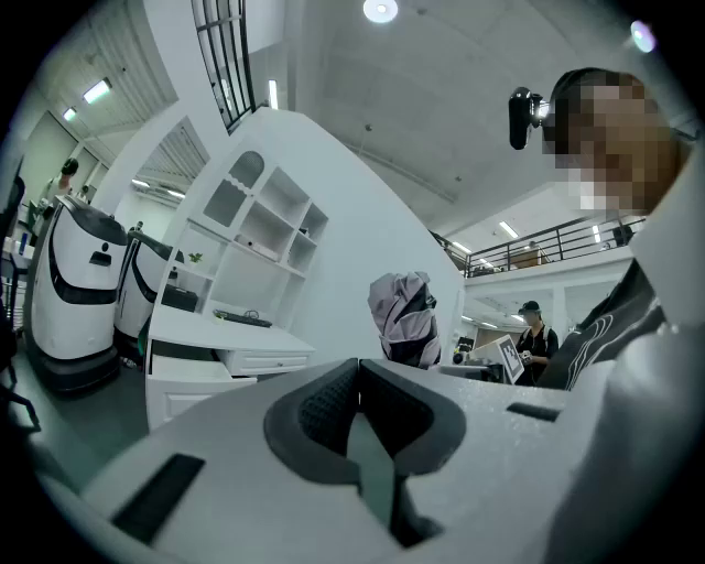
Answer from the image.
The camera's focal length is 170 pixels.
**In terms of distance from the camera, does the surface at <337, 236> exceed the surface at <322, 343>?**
yes

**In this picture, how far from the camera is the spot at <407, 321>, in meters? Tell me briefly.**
It's 0.18 metres away.

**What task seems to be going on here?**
A person wearing a head-mounted device seems to be using or demonstrating a gripper, but the exact task isn't clear.

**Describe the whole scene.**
A fisheye view looks past a gripper's dark jaws into a large white room with a high ceiling and a railed upper level. On the left are tall white and black machines and a white desk with shelves, and a crumpled greyish-purple fabric item is near the middle. A person with a blurred face and a head-mounted device is close by on the right, with another person in a dark cap further back.

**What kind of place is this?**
A large indoor workspace with white walls

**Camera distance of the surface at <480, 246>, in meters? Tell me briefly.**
That's 5.72 metres.

